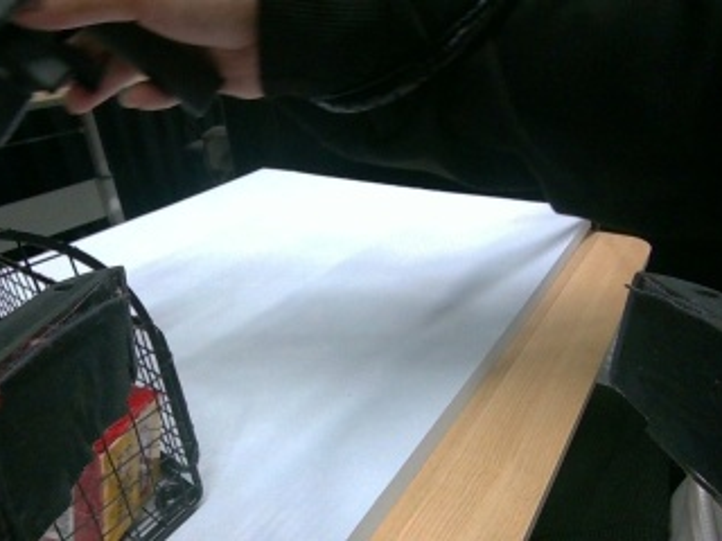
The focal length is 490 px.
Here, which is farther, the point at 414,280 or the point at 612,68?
the point at 414,280

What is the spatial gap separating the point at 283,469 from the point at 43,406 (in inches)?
8.43

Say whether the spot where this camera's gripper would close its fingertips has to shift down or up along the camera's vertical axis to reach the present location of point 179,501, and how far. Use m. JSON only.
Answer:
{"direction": "down", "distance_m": 0.106}

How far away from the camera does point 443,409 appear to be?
0.957ft

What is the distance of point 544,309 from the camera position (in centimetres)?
41.6

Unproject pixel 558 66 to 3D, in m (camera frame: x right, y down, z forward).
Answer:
(0.086, -0.090, 0.220)

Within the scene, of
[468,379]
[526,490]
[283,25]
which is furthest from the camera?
[468,379]

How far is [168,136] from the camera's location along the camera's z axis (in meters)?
1.781

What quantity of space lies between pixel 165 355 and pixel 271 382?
0.127 m

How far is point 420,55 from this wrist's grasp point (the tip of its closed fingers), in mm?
163

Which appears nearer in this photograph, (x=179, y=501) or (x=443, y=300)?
(x=179, y=501)

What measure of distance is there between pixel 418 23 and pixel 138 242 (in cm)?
44.5

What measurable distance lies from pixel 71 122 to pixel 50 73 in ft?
5.167

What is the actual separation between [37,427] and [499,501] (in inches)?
9.78

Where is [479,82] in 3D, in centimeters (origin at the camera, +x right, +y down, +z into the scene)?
(5.6, -9.0, 23.7)

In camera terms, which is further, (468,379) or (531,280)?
(531,280)

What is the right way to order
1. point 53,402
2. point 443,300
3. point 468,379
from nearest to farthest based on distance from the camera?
point 53,402 → point 468,379 → point 443,300

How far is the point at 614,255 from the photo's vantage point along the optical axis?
0.497 m

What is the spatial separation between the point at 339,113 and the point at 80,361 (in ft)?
0.721

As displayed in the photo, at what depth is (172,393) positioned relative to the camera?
209 millimetres

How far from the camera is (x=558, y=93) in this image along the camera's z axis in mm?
224

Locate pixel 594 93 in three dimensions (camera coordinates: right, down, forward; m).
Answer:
(0.101, -0.077, 0.220)

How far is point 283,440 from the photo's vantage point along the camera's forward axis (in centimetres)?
27.3

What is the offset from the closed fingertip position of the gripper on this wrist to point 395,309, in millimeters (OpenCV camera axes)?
(25, 24, 280)

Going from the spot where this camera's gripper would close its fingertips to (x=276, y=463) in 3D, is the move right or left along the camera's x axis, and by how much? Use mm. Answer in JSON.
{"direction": "left", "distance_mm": 47}

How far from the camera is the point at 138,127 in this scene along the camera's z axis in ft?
5.651

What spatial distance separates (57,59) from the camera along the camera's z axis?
9.46 inches
